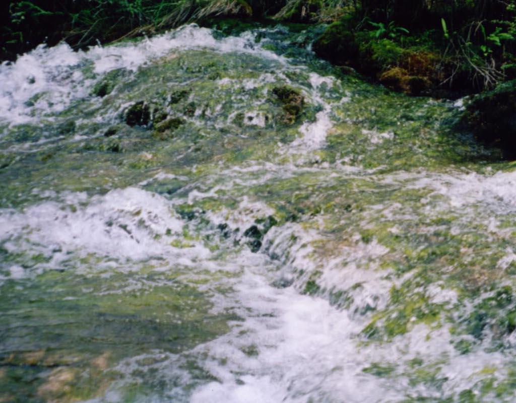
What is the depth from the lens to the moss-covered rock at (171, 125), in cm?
635.9
